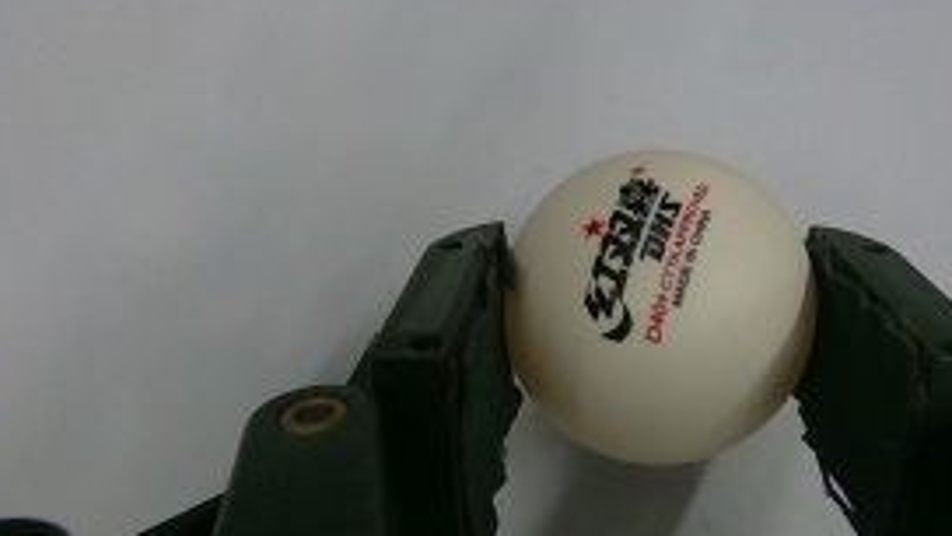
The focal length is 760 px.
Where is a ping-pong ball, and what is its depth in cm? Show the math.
Location: (663, 292)
Edge pixels: (640, 459), (682, 154)
Span in pixels = √((682 − 640)² + (459 − 154)²) = 308 px
Actual span ≈ 3.2 cm
Distance from the camera = focal length × actual span ÷ span in pixels = 760 × 3.2 ÷ 308 = 7.9 cm
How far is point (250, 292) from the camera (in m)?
0.125
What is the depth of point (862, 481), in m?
0.076
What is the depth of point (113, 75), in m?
0.137
